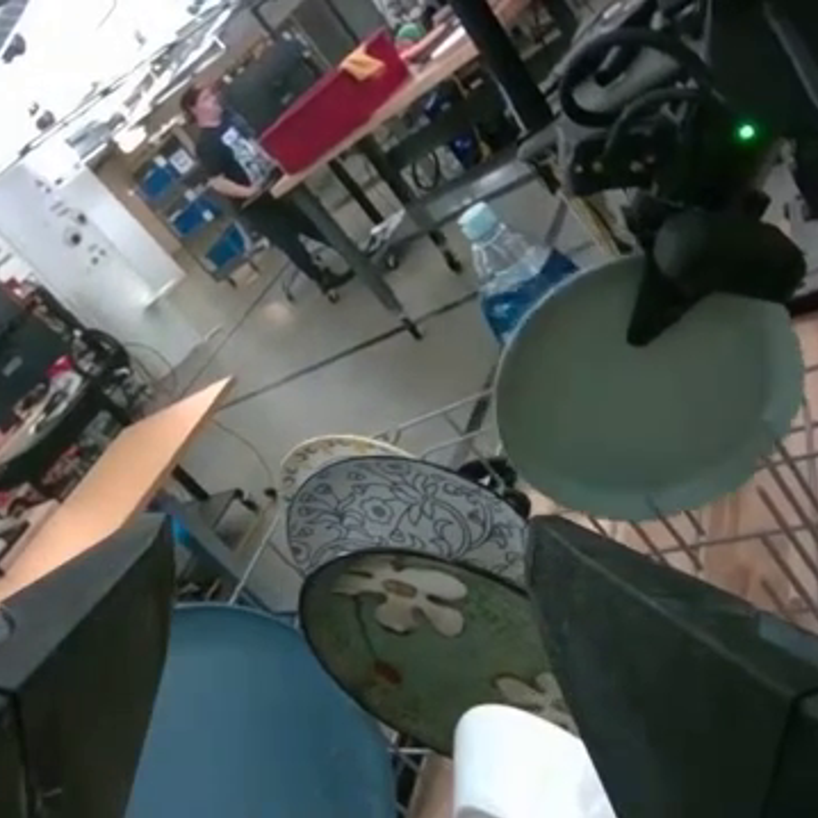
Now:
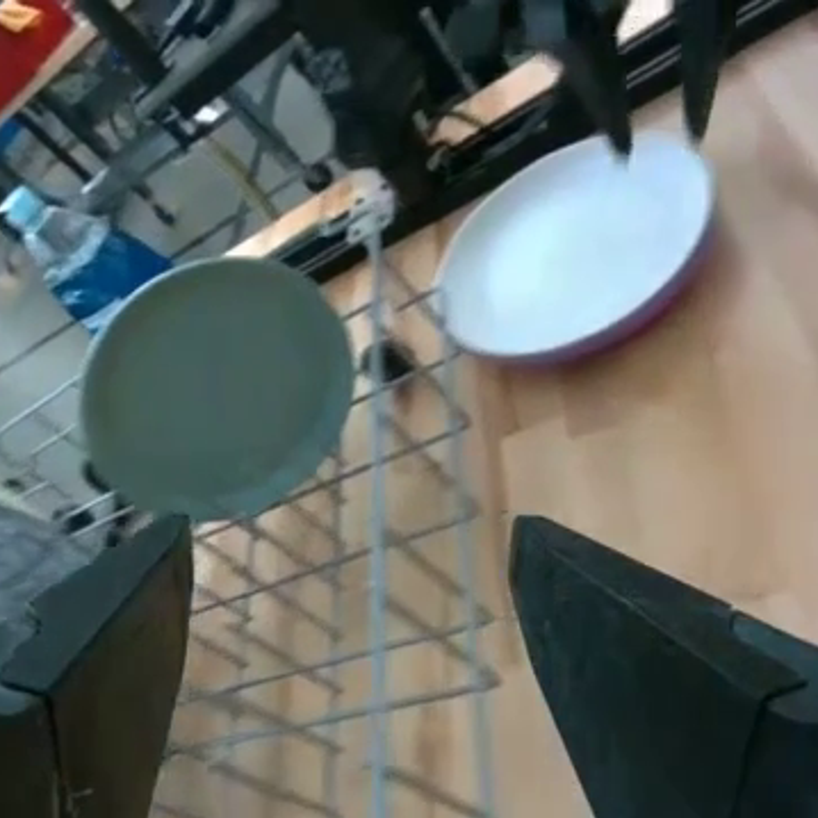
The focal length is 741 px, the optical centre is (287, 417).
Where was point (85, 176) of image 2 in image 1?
[376, 217]
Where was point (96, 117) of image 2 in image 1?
[403, 163]
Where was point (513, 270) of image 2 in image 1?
out of view
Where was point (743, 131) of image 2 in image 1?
out of view
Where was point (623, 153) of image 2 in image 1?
out of view
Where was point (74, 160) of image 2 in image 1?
[368, 201]
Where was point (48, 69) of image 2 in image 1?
[381, 115]
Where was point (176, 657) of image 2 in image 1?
on the gripper
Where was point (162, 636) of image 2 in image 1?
on the gripper
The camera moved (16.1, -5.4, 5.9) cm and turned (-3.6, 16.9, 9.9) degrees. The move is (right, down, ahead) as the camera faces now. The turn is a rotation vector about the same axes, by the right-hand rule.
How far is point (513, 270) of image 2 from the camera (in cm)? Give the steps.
Same point in image 1: out of view, so can't triangulate
Depth by eye: about 56.1 cm
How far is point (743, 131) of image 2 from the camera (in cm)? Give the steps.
Same point in image 1: out of view, so can't triangulate
Depth by eye: about 50.0 cm
